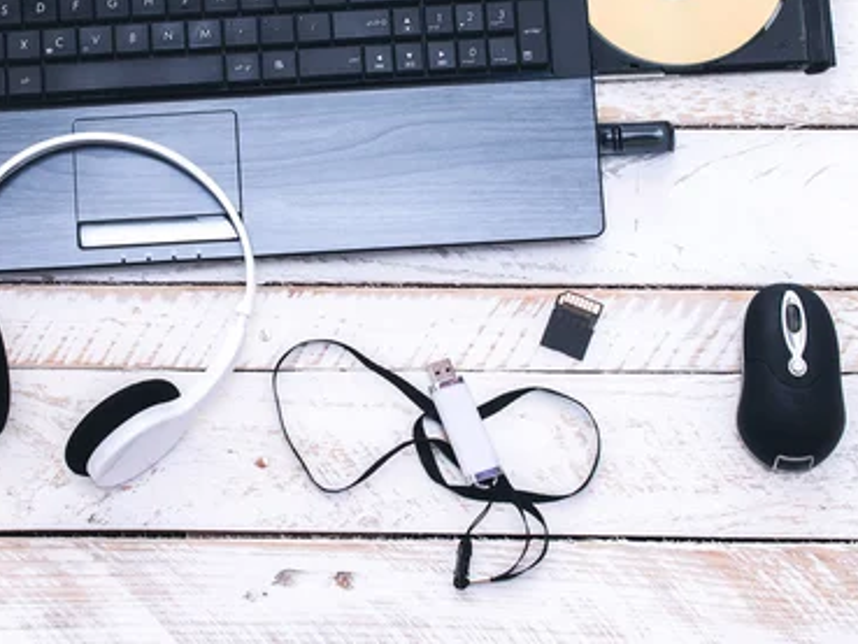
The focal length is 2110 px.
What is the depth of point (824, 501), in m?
1.164
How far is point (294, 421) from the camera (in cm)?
117.7
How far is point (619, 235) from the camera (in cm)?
119.1
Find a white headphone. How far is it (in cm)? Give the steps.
Position in the image: (119, 412)
Edges: (8, 161), (138, 473)
Apparent span = √((138 - 8)² + (473 - 161)²) = 338 px
Real span ≈ 18.1 cm
Distance = focal length · real span / apparent span = 2110 · 18.1 / 338 = 113.0 cm
